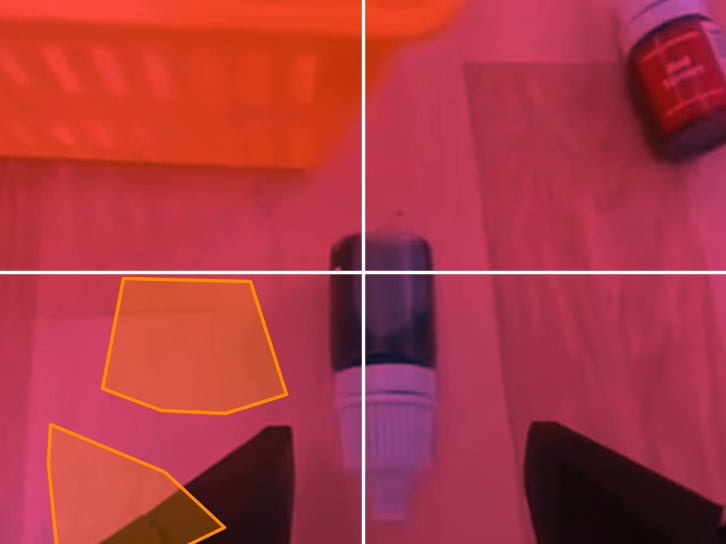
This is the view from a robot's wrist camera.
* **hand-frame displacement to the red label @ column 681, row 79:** 55mm right, then 54mm up, then 54mm forward
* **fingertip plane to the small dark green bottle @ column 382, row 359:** 14mm
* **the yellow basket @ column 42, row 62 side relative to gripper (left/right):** left
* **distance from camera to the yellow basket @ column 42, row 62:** 101mm
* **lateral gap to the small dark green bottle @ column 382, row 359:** 5mm left
